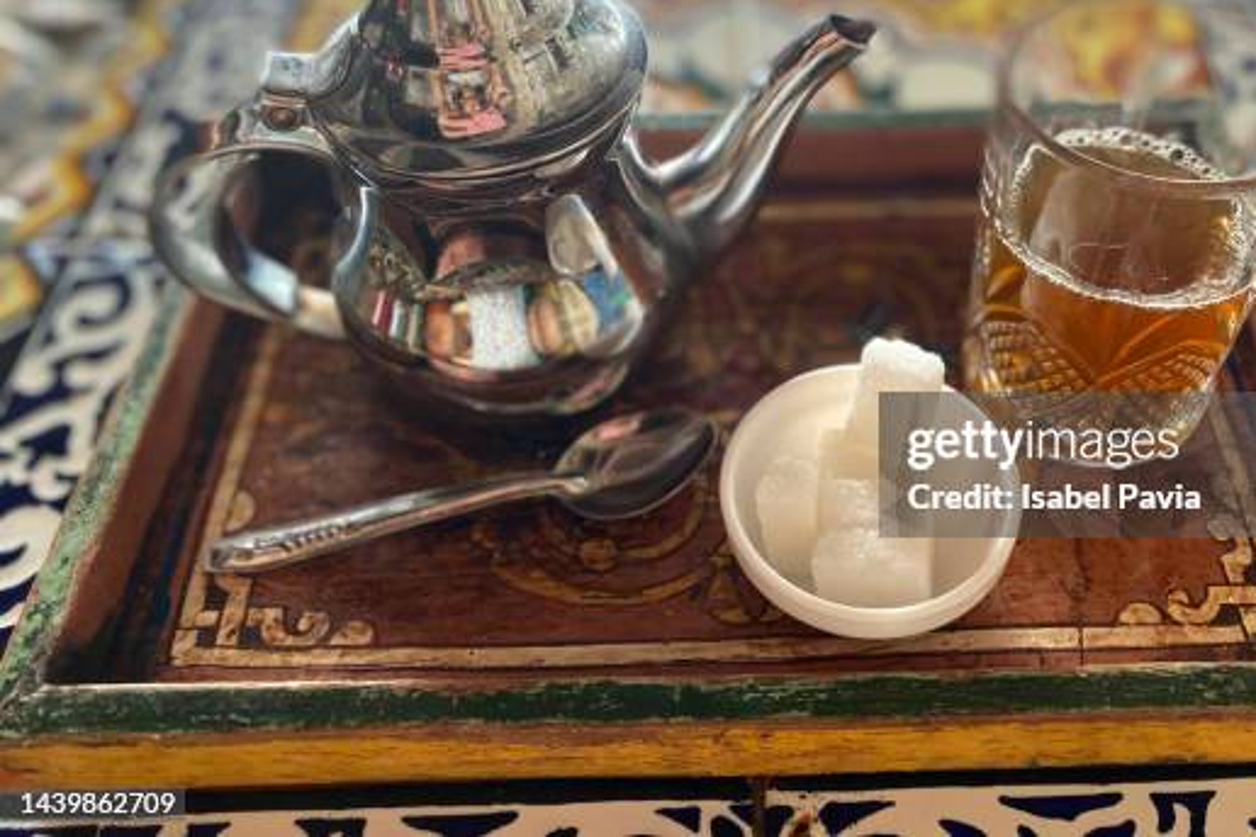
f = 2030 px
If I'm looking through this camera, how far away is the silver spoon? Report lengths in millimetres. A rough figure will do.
464 mm.

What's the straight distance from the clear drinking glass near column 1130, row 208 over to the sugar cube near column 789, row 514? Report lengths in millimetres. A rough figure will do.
101 mm.

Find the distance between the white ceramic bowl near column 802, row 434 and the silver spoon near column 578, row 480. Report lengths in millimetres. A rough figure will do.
52 mm.

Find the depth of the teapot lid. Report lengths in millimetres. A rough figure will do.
423 mm.

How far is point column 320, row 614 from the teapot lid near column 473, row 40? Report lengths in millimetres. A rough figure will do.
132 mm.

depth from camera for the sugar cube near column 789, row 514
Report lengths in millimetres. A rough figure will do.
440 mm.

